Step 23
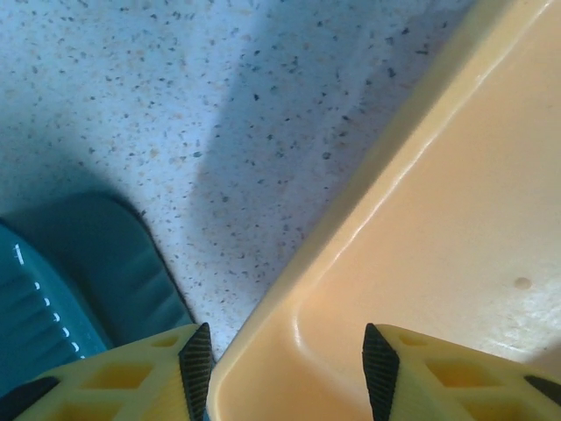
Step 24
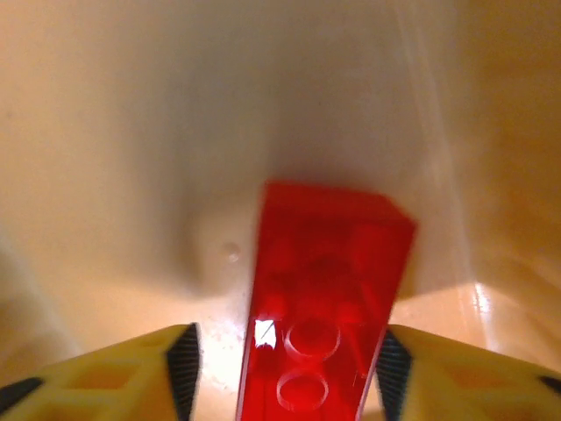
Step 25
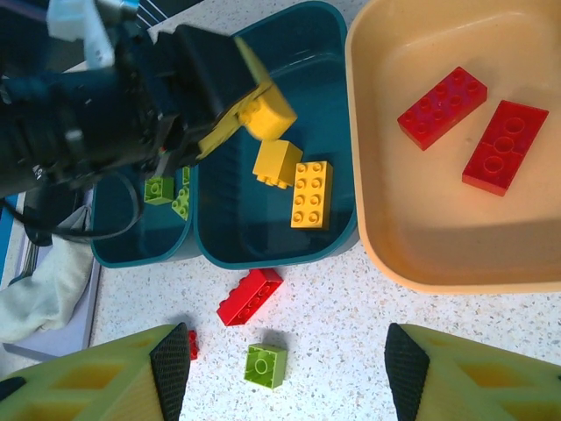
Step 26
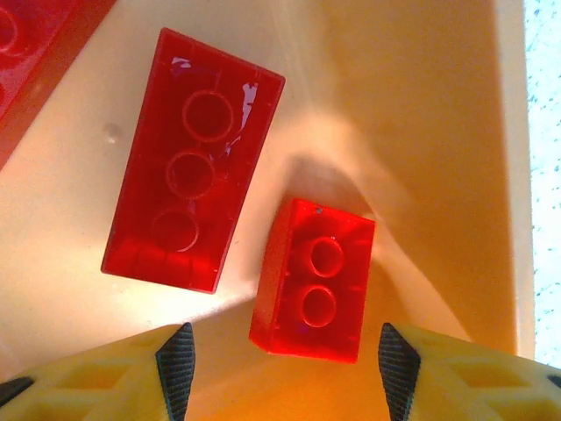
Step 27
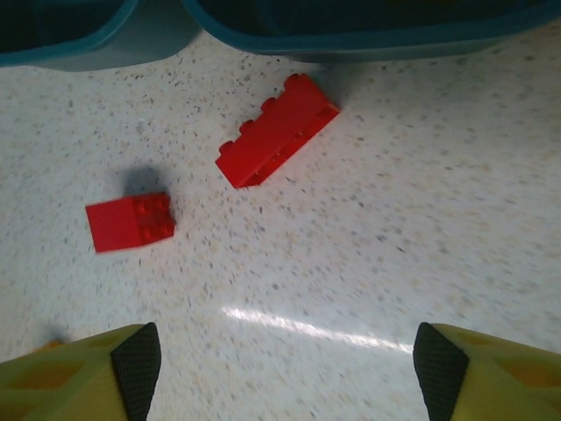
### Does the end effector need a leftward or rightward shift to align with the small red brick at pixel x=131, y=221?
Left

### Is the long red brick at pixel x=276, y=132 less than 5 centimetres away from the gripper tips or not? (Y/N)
N

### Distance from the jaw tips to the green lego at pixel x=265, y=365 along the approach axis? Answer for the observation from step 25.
Around 15.4 centimetres

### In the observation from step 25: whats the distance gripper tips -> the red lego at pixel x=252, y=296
Around 23.4 centimetres

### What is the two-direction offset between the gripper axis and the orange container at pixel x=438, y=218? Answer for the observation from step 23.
Right 6.3 centimetres, up 0.8 centimetres

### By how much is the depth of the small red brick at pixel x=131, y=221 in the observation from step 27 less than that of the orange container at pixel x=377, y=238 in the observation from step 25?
5.7 centimetres

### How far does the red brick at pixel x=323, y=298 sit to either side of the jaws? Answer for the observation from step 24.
Right 0.8 centimetres

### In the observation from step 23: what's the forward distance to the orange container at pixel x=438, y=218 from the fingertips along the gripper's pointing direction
Around 5.8 centimetres

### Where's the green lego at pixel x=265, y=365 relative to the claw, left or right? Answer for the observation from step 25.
Left

